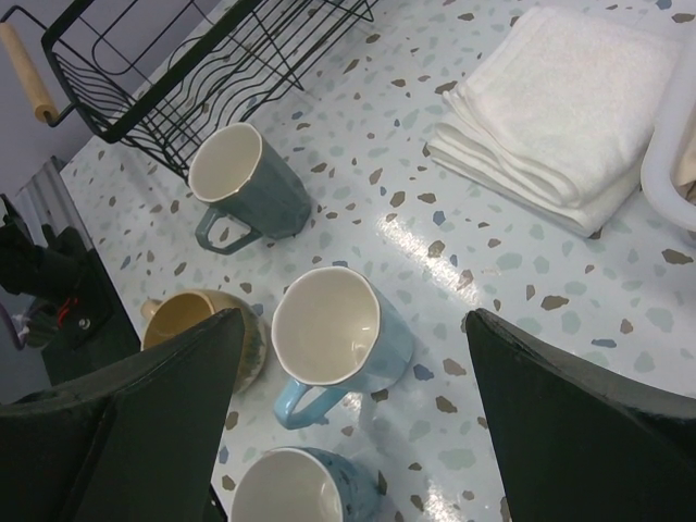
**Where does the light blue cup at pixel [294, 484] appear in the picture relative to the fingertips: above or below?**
In the picture, the light blue cup at pixel [294, 484] is below the fingertips.

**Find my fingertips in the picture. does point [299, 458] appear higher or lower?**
In the picture, point [299, 458] appears lower than the fingertips.

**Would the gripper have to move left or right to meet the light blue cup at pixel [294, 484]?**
The side of the gripper that the light blue cup at pixel [294, 484] is on is the left.

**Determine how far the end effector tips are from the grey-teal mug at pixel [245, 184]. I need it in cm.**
Measured from the fingertips, the grey-teal mug at pixel [245, 184] is 25.5cm away.

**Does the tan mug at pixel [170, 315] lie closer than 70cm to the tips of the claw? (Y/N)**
Y

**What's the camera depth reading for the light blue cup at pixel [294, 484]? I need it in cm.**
The z-distance from the camera to the light blue cup at pixel [294, 484] is 32.0cm.

